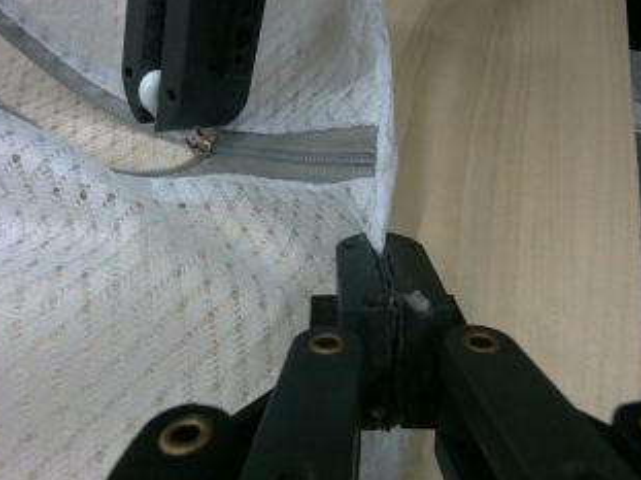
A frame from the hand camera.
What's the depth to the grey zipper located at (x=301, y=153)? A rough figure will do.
13 centimetres.
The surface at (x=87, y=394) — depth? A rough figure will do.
11 centimetres.
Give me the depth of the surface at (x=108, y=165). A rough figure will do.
14 centimetres.
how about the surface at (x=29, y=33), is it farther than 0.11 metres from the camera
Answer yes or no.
Yes.
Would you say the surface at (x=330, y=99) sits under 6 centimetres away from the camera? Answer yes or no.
No.
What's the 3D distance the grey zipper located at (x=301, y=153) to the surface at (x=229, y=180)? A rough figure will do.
2 centimetres.
